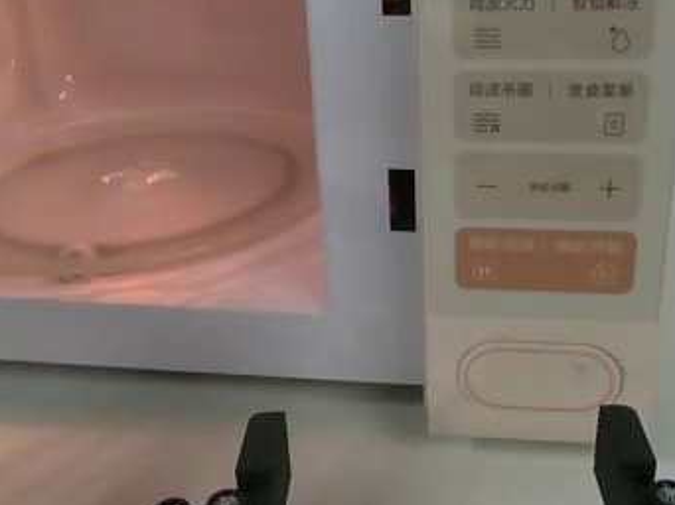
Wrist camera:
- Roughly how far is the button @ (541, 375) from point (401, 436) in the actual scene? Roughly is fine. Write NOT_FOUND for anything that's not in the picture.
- 68 mm.
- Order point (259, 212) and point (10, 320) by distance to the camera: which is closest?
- Point (10, 320).
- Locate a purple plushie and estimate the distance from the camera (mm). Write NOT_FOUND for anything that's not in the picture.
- NOT_FOUND
